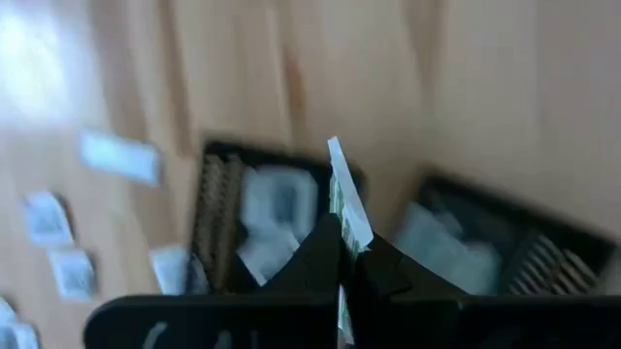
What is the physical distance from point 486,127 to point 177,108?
248 mm

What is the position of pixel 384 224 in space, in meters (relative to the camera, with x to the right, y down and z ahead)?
(0.056, 0.037, 0.246)

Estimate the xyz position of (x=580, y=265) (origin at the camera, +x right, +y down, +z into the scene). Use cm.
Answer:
(18.6, 6.1, 21.5)

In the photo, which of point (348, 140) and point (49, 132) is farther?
point (49, 132)

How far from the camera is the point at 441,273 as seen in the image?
0.234m

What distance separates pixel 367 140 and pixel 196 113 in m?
0.147

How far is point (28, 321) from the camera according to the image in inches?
13.72

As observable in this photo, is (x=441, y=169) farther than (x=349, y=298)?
Yes

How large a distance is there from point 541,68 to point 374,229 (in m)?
0.160

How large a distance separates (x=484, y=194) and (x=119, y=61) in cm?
32.3

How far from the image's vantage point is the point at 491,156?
22.3 cm

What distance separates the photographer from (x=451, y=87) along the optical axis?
0.223 m

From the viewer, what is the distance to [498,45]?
0.696ft

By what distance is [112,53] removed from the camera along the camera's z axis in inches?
11.02

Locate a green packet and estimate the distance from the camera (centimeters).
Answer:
[346,209], 9.0 centimeters

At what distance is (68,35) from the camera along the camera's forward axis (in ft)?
0.943

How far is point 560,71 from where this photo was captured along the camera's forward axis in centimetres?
20.6

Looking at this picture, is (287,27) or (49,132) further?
(49,132)
